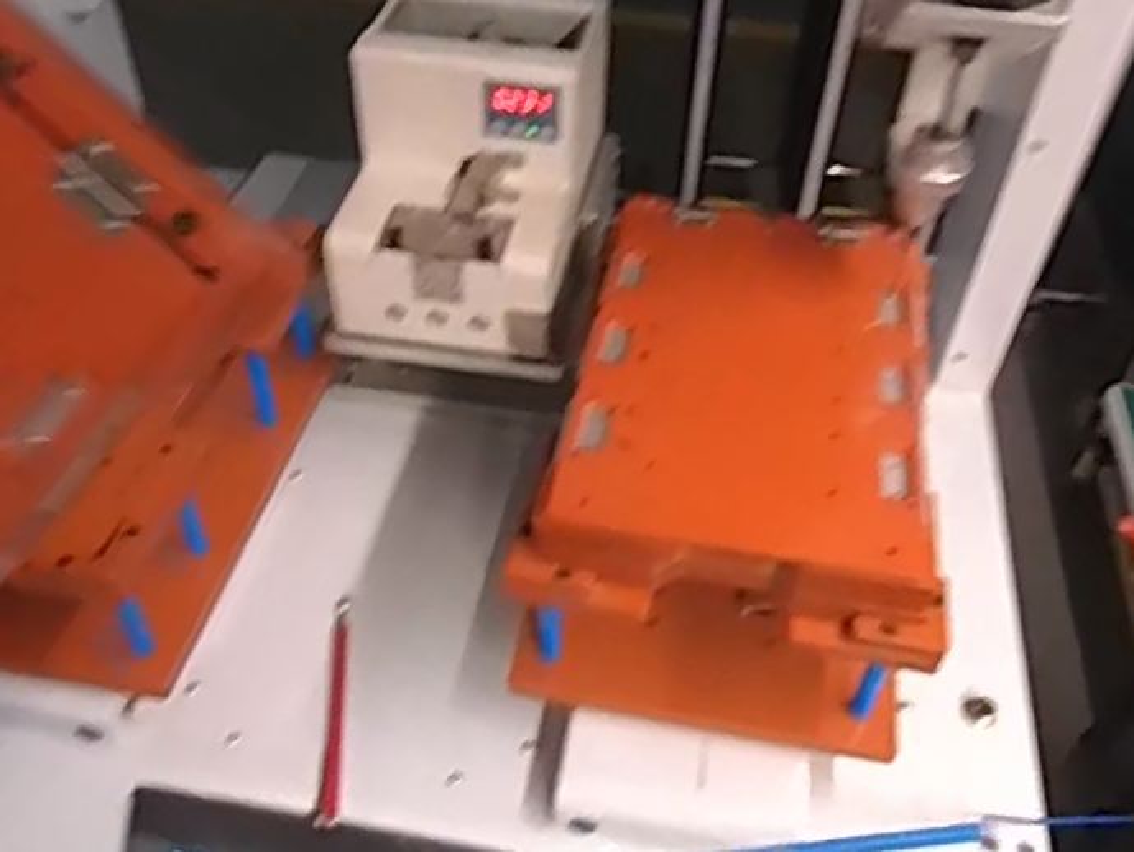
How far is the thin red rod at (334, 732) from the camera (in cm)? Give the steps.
Edges: (346, 612), (326, 826)
Physical size ≈ 11.4 cm
Size in the image = √((346 − 326)² + (826 − 612)²) = 215 px
Focal length ≈ 1090 px
Depth = focal length × physical size ÷ size in the image = 1090 × 11.4 ÷ 215 = 57.8 cm
